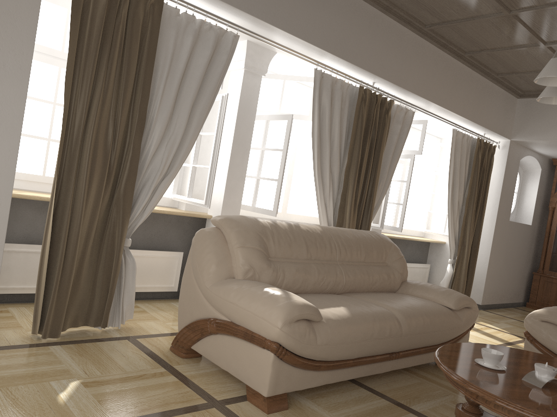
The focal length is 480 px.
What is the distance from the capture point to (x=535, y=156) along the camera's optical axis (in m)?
7.02

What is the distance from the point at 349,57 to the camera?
4.15 m

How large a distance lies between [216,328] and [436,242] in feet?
15.8

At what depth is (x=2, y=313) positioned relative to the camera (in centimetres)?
319

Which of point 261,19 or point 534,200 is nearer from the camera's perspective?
point 261,19

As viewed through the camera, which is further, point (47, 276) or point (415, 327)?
point (415, 327)

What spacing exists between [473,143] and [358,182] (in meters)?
2.39

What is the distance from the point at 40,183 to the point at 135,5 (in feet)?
4.98

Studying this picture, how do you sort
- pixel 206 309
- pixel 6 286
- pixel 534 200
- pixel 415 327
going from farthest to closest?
pixel 534 200
pixel 6 286
pixel 415 327
pixel 206 309

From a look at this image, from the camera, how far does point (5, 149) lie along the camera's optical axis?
252 cm

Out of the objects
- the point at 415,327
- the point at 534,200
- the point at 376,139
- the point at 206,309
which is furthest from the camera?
the point at 534,200

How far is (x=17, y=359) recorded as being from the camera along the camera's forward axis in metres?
2.51

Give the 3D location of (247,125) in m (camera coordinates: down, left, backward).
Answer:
(-0.73, 0.27, -4.19)

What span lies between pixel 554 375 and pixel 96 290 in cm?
265

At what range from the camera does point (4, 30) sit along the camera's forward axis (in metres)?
2.45

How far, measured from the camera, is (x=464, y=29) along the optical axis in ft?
14.9

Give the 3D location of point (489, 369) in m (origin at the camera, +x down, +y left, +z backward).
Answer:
(0.79, -1.04, -2.37)

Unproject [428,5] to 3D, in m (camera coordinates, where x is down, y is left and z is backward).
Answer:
(-1.75, -1.30, -4.17)

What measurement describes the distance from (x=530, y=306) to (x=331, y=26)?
5.60 m

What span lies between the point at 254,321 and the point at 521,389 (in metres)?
1.26

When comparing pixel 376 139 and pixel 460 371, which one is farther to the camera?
pixel 376 139

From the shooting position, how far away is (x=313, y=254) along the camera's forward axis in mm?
3302

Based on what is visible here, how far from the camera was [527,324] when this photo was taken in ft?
12.0
